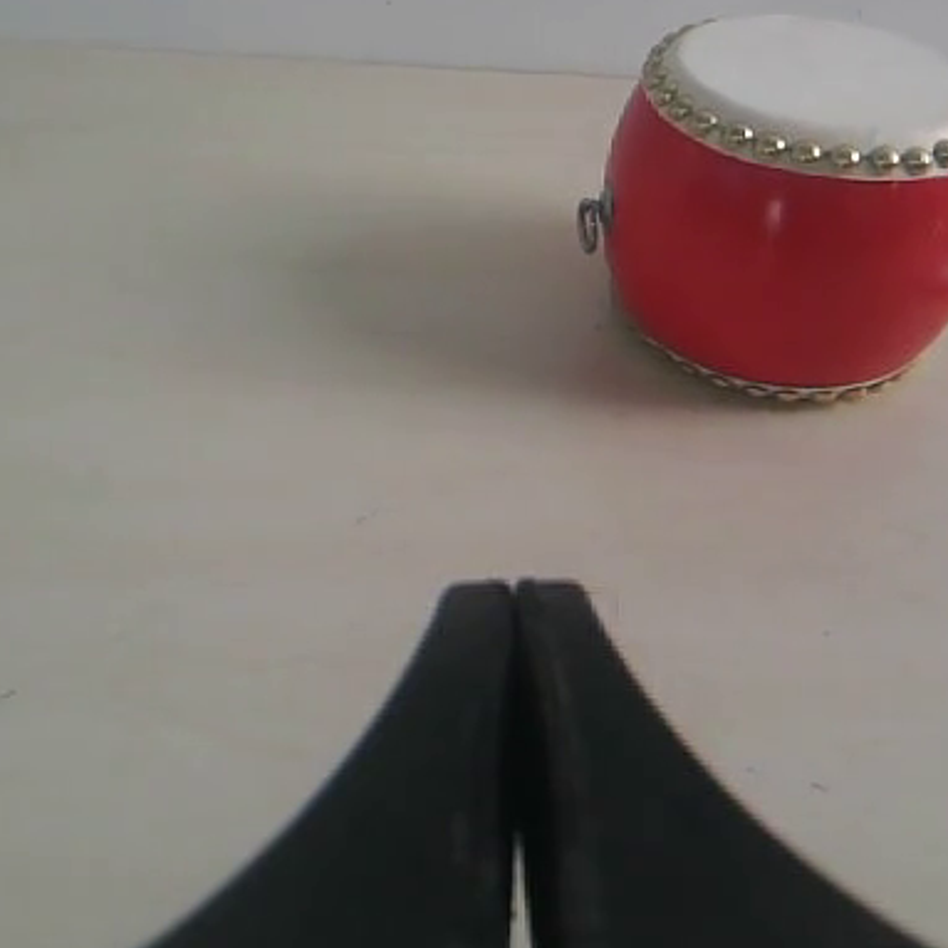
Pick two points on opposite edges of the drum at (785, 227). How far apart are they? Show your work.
True size ≈ 14.4 cm
Edges: (718, 383), (871, 29)
Apparent size = √((871 - 718)² + (383 - 29)²) = 386 px
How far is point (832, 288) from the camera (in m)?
0.395
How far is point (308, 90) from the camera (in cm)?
62.9
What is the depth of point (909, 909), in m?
0.285
